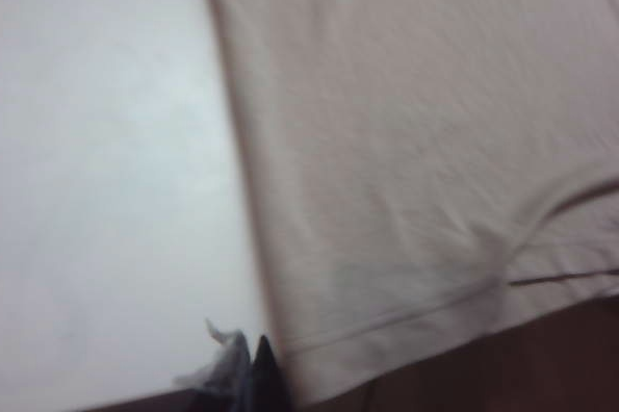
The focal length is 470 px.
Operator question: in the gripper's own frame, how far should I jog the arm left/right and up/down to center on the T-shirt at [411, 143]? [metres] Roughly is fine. 0.08 to the right, 0.05 down
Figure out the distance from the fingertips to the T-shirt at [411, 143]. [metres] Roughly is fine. 0.22
